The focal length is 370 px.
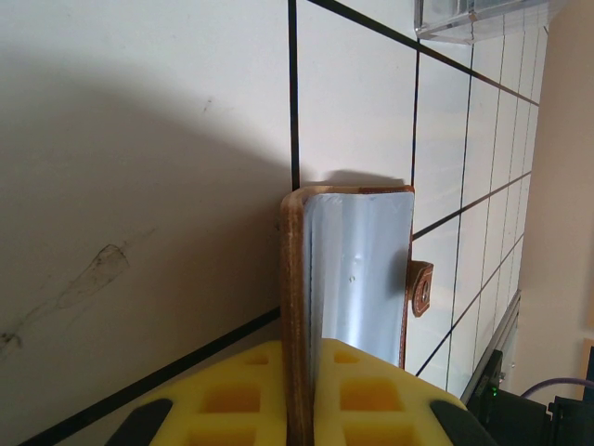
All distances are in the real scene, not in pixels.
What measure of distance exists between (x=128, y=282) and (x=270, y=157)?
0.053 m

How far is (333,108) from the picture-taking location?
13.2cm

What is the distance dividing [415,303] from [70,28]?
0.552 ft

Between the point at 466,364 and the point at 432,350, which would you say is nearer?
the point at 432,350

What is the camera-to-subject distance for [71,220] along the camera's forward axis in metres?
0.069

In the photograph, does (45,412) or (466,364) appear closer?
(45,412)

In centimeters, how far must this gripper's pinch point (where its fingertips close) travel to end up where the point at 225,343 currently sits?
2.4

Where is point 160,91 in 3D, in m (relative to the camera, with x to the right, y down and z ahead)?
(-0.030, -0.029, 0.080)

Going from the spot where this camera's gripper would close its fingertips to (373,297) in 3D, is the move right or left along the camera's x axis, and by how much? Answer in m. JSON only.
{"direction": "right", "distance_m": 0.033}

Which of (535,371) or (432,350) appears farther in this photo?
(535,371)

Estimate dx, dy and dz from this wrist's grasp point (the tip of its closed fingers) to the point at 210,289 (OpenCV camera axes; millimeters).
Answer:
(-24, -17, 4)

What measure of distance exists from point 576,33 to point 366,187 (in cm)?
62.0

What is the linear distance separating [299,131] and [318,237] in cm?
3.6

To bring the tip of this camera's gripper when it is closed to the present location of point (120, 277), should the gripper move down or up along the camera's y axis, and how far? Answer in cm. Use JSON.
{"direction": "up", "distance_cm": 2.3}

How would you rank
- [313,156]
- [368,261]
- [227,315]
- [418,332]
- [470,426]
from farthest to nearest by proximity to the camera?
[418,332] > [368,261] > [313,156] > [227,315] > [470,426]

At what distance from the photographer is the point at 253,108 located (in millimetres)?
102

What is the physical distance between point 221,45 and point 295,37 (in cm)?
3.1

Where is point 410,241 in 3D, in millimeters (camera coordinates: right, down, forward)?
(59, 8, 187)

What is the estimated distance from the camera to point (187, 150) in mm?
88

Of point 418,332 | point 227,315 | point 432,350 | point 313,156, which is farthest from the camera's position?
point 432,350

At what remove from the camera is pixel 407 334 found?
0.221 meters

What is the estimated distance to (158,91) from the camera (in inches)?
3.14

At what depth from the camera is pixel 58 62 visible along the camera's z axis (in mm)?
65

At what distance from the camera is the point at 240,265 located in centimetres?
10.6

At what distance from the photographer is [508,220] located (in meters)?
0.460

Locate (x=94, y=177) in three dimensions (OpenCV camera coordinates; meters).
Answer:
(-0.039, -0.009, 0.072)

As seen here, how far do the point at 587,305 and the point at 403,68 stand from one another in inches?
25.68
